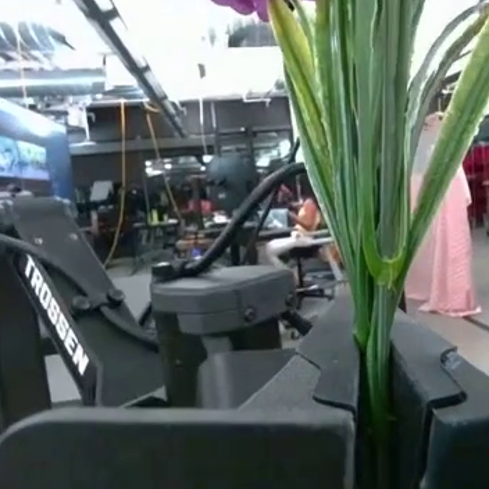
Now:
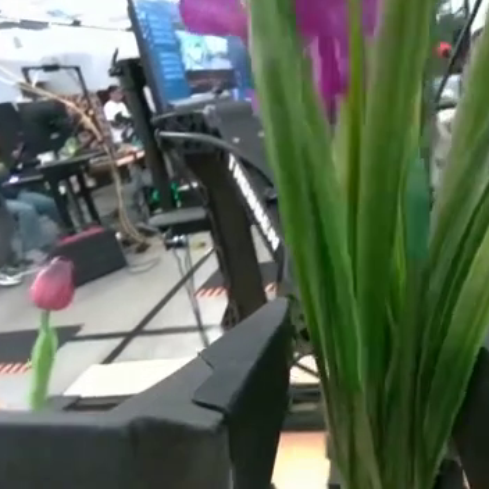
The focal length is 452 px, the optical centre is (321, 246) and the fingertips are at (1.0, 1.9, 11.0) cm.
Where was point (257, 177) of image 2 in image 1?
[64, 284]
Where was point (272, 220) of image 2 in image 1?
[81, 335]
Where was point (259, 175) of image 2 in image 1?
[66, 282]
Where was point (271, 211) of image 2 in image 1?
[80, 326]
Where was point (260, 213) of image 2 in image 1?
[64, 327]
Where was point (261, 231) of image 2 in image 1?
[66, 353]
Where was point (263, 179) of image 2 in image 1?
[72, 287]
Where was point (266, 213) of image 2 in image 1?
[72, 327]
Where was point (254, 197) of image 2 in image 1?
[58, 309]
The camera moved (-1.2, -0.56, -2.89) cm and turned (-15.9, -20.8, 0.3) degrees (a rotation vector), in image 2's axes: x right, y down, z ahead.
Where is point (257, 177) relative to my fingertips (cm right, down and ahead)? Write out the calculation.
Match in image 1: (64, 284)
Lens distortion: too large to triangulate
Depth ≈ 35.8 cm
Right of the camera = (x - centre x) * depth / focal length = (257 - 321) * 35.8 / 452 = -5.1 cm
Down from the camera = (y - centre y) * depth / focal length = (177 - 246) * 35.8 / 452 = -5.5 cm
From the fingertips = (right, down, depth) - fingertips = (-5.1, -5.5, 35.8) - (1.0, 1.9, 11.0) = (-6.1, -7.4, 24.8) cm
If I closed now, would that point be between the fingertips? no
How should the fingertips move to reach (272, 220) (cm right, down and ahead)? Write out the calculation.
Match in image 1: (81, 335)
Lens distortion: too large to triangulate
Depth ≈ 34.2 cm
Right of the camera = (x - centre x) * depth / focal length = (272 - 321) * 34.2 / 452 = -3.7 cm
Down from the camera = (y - centre y) * depth / focal length = (220 - 246) * 34.2 / 452 = -2.0 cm
From the fingertips = (right, down, depth) - fingertips = (-3.7, -2.0, 34.2) - (1.0, 1.9, 11.0) = (-4.7, -3.9, 23.2) cm
If I closed now, would that point be between the fingertips? no
